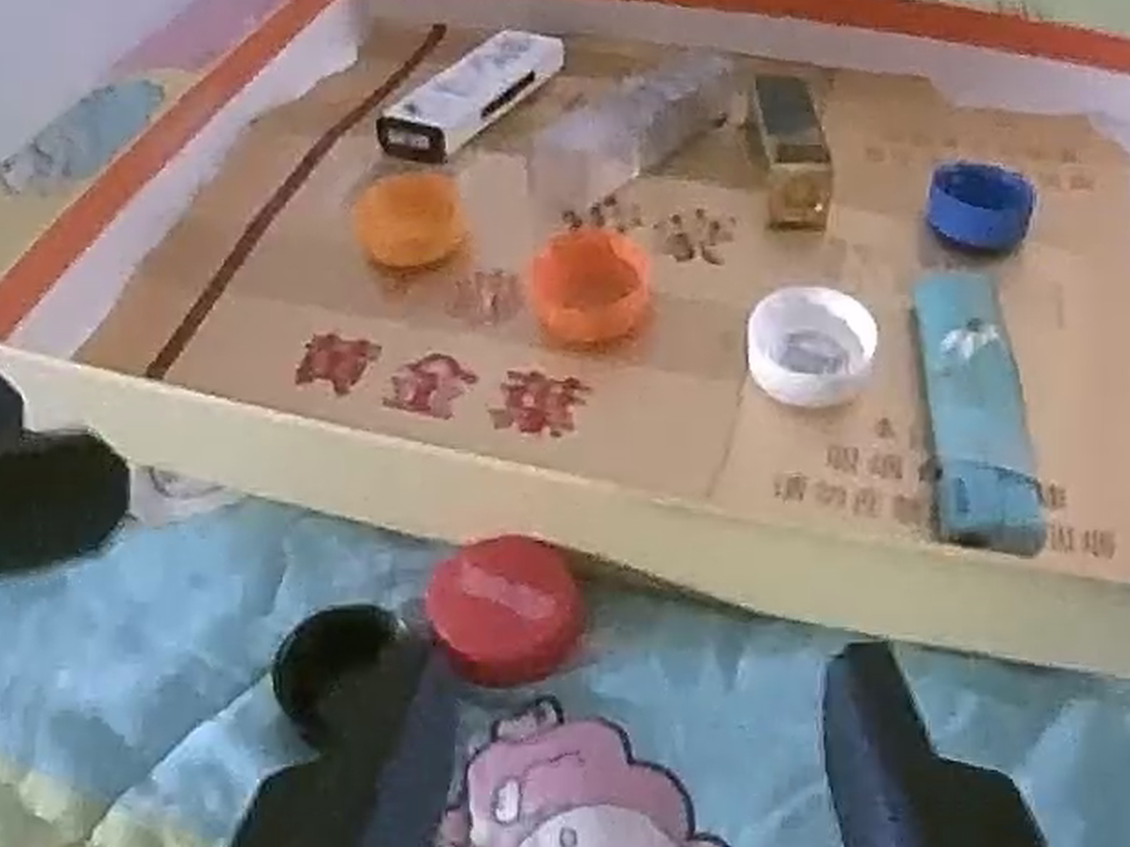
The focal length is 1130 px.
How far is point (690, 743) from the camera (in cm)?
20.5
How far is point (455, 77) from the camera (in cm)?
35.4
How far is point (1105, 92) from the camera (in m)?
0.351
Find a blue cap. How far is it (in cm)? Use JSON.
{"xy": [978, 209], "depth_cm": 29.3}
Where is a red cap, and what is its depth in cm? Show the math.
Position in the image: (499, 598)
Edges: (468, 543), (544, 675)
Size in the image = sqrt((544 - 468)^2 + (675 - 543)^2) = 152 px
Physical size: about 3.1 cm
Depth = focal length * physical size / size in the image = 1130 * 3.1 / 152 = 23.0 cm
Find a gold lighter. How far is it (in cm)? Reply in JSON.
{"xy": [784, 127], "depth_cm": 31.7}
